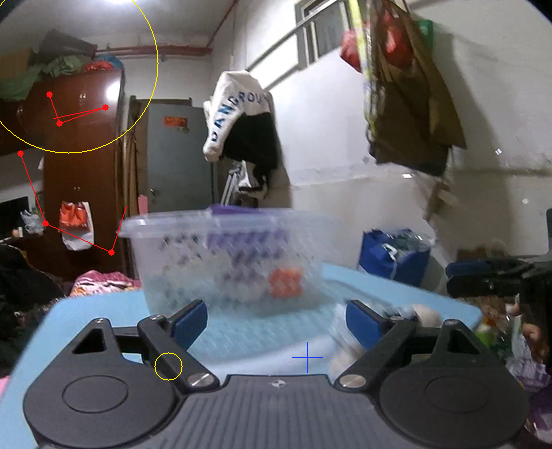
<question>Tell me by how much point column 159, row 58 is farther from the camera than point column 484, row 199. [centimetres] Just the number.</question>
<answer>174.4</answer>
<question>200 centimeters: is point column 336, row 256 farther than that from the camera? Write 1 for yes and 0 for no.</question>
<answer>0</answer>
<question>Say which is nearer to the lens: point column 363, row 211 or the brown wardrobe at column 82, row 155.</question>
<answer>point column 363, row 211</answer>
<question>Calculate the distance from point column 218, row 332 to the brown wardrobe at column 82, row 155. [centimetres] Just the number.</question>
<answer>242.1</answer>
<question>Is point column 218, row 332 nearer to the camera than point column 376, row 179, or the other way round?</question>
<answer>point column 218, row 332</answer>
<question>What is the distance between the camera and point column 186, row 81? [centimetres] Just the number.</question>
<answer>253.8</answer>
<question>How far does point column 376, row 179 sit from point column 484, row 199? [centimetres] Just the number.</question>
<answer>44.5</answer>
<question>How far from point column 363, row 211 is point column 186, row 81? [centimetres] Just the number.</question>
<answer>281.5</answer>
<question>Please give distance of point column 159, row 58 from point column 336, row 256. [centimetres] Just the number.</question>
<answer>313.0</answer>
